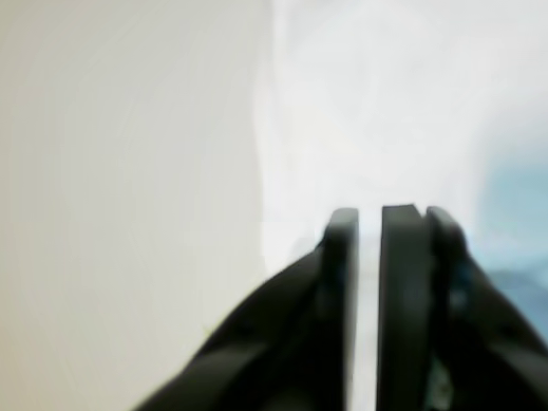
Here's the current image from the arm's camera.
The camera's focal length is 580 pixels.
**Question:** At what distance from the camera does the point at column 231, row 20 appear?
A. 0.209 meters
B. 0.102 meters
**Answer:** A

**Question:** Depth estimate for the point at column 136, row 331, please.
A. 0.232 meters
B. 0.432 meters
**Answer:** A

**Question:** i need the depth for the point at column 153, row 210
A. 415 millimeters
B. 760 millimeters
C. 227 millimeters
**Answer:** C

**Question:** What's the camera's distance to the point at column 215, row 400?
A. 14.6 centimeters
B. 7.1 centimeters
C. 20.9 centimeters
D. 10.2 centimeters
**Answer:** B

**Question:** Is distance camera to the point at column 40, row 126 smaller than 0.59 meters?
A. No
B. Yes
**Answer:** B

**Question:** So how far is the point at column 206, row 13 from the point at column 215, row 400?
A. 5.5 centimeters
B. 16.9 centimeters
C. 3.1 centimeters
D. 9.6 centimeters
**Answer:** B

